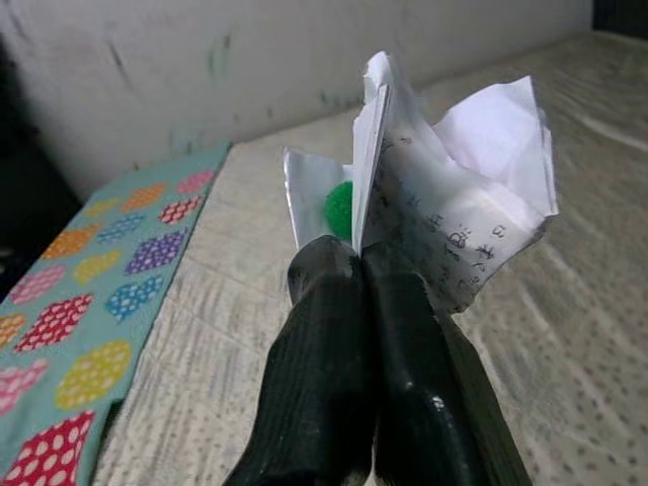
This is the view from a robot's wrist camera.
- Where in the image can you see the crumpled white paper?
- (456, 201)
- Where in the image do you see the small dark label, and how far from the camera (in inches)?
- No small dark label visible
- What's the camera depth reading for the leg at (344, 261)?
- Can't see any leg
- How far back from the lens is the spot at pixel (90, 256)?
- 40.6 inches
- Give the depth of the spot at pixel (602, 415) relative to the camera.
- 15.7 inches
